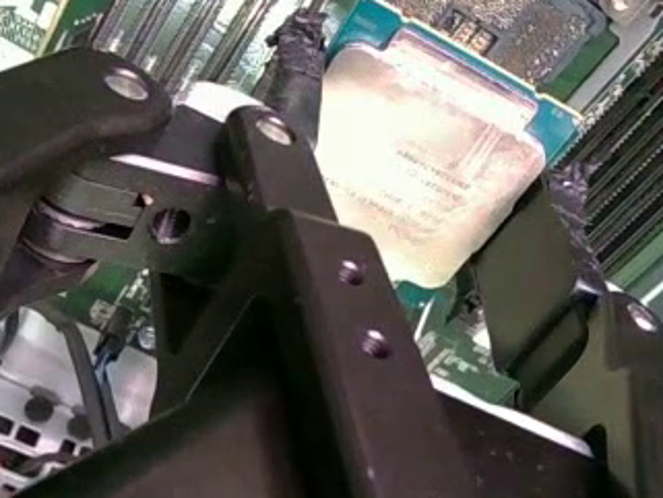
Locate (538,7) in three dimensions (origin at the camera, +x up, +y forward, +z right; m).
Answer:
(0.058, 0.194, 0.050)

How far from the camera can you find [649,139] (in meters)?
0.214

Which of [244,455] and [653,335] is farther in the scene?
[653,335]

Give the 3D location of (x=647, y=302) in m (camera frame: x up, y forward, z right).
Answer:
(-0.016, 0.241, 0.093)

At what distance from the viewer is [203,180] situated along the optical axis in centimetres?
10.3

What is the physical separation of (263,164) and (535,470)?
1.85 inches

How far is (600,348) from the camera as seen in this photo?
0.114 m

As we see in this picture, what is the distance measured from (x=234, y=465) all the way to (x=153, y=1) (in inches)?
6.10

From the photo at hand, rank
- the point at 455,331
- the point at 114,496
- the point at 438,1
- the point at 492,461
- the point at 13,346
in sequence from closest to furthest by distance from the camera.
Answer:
the point at 114,496, the point at 492,461, the point at 438,1, the point at 455,331, the point at 13,346

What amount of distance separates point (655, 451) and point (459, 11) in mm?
135

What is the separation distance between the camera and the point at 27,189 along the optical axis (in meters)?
0.087

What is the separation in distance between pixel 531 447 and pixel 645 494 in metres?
0.013

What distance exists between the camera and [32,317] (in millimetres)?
287

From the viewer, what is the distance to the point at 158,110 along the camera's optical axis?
0.343 ft

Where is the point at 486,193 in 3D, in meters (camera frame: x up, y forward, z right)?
(0.010, 0.147, 0.028)

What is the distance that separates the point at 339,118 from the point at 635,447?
7.5cm

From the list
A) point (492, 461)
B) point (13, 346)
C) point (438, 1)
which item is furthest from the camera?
point (13, 346)

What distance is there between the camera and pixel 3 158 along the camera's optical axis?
0.082 metres

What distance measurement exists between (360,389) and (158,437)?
0.057 ft

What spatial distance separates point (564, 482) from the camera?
0.087 metres

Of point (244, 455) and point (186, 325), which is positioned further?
point (186, 325)

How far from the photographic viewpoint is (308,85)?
12.8 centimetres

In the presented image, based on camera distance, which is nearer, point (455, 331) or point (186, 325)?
point (186, 325)
